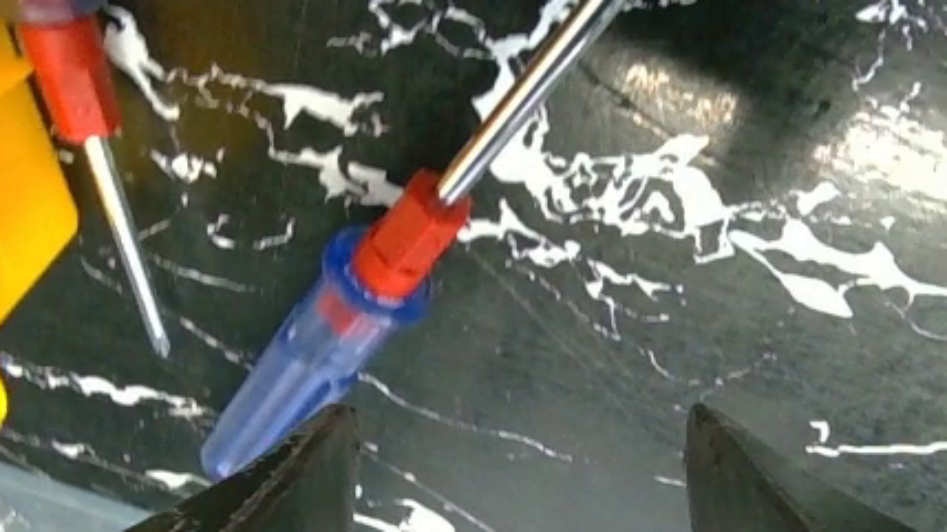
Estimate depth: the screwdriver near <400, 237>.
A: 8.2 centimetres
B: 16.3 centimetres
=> B
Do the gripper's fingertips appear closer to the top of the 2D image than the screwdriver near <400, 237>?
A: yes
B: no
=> B
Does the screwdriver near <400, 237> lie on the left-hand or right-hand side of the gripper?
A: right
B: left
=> B
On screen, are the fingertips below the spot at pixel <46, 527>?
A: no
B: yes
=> A
